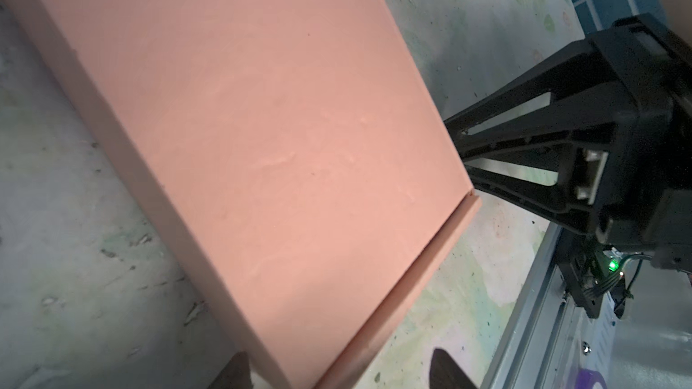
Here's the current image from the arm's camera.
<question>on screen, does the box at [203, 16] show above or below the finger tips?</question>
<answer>above</answer>
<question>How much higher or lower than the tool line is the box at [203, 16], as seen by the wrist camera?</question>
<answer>90 mm up</answer>
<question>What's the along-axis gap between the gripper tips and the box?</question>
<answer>29 mm</answer>
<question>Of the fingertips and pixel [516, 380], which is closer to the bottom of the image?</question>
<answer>pixel [516, 380]</answer>
